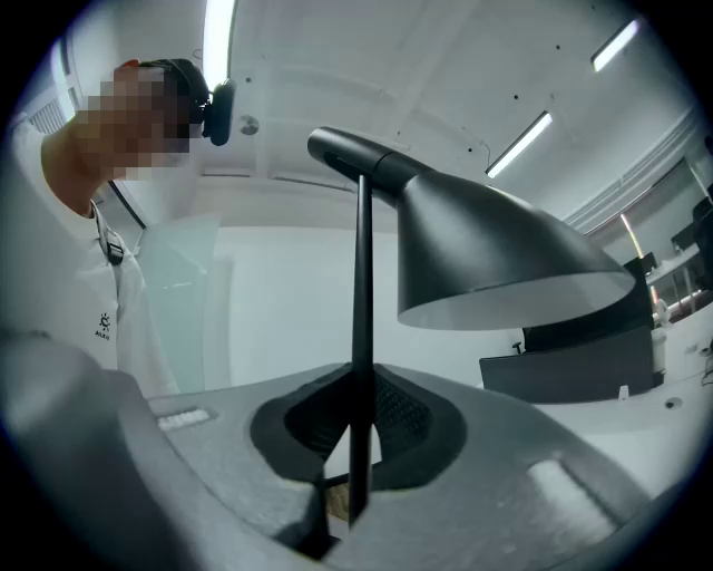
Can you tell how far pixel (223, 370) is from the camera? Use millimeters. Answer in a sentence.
Pixel (223, 370) has a depth from the camera of 1060 mm.
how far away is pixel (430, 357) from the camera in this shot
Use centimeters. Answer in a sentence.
Relative to the camera, pixel (430, 357) sits at a depth of 167.5 cm.
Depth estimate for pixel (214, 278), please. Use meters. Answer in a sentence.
From the viewpoint of this photo, pixel (214, 278) is 1.306 m away.
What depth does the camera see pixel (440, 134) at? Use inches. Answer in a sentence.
Measured from the camera, pixel (440, 134) is 69.1 in away.
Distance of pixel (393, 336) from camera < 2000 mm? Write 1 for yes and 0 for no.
1
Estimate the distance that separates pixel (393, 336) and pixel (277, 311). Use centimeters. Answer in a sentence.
The real-world distance between pixel (393, 336) and pixel (277, 311) is approximately 114.0 cm.
